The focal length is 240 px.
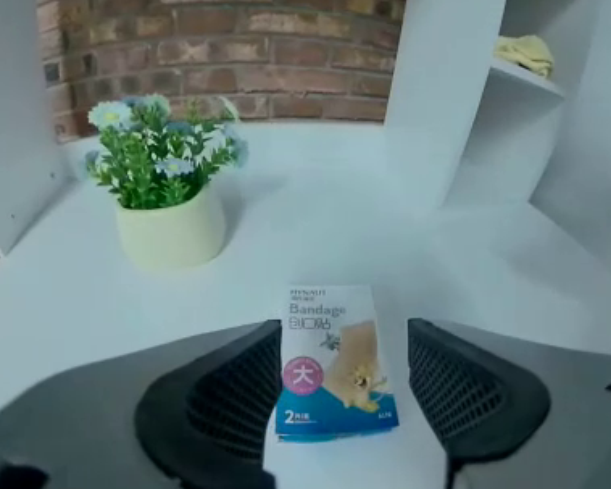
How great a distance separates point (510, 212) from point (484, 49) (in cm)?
32.2

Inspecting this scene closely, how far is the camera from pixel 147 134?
0.699 feet

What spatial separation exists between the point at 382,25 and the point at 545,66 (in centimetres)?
34.2

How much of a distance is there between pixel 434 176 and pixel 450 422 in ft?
1.185

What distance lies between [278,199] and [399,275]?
21.6cm

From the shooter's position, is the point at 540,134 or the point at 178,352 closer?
the point at 178,352

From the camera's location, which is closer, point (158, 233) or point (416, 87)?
point (158, 233)

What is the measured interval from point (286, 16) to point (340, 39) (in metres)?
0.123

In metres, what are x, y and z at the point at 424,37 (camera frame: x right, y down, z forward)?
(0.186, -0.336, 0.280)

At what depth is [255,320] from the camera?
0.239 metres

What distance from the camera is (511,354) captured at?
0.176 ft

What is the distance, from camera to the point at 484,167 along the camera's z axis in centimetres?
48.6

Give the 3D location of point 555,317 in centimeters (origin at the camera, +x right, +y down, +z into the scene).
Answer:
(30.9, 10.9, 21.5)

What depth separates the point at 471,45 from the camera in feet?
0.674

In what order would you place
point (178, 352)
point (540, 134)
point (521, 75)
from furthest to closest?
1. point (540, 134)
2. point (521, 75)
3. point (178, 352)

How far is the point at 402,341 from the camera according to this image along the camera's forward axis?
0.722ft

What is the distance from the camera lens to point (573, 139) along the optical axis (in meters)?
0.314

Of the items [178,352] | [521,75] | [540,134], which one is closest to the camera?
[178,352]

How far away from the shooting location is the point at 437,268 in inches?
11.15

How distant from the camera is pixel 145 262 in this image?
10.75 inches

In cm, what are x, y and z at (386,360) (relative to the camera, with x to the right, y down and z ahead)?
(6.9, 10.8, 20.8)

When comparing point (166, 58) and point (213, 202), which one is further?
point (166, 58)

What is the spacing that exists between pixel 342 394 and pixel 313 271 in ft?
0.450
